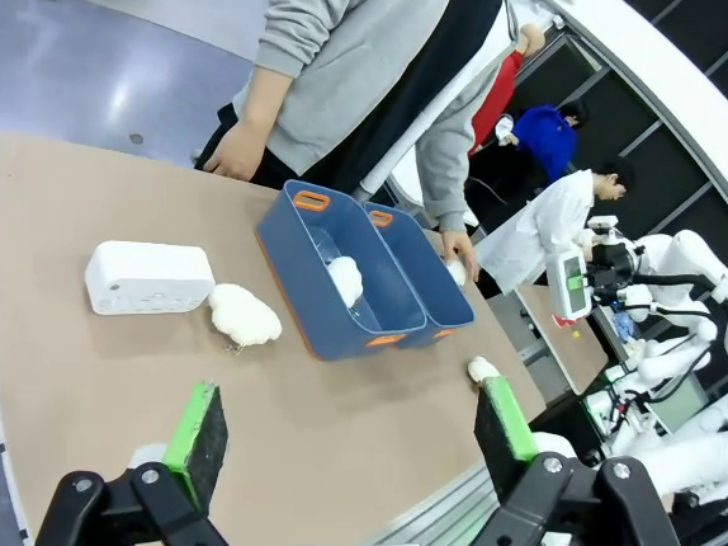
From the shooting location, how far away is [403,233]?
3.259 feet

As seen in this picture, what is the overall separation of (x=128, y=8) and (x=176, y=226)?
273.4 cm

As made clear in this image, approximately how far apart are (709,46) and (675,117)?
0.936 m

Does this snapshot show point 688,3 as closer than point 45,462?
No

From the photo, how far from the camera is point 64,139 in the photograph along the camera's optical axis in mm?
1570

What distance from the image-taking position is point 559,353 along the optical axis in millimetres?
2009

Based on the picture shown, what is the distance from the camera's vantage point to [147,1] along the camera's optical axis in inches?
101.68

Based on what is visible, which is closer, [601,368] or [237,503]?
[237,503]

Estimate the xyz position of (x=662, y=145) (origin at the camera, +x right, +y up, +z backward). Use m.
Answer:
(3.182, 1.341, -4.042)

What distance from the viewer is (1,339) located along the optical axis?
12.95 inches

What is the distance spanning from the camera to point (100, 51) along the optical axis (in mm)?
2019

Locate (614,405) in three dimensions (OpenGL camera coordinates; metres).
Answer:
(1.142, -0.604, -1.825)

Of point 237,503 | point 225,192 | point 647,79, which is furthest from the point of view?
point 647,79

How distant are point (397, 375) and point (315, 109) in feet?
1.633

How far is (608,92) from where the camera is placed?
4.445m

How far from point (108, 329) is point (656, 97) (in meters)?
5.175

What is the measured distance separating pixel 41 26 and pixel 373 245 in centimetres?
234.2

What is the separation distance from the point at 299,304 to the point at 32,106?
1.740 metres

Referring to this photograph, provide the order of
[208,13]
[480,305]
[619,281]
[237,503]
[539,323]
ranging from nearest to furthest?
[237,503] < [619,281] < [480,305] < [539,323] < [208,13]

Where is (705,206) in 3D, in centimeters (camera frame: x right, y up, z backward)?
(347.3, 66.3, -372.7)

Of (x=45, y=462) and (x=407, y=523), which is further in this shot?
(x=407, y=523)

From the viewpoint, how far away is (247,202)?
74.6 centimetres

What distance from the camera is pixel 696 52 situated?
11.423 feet
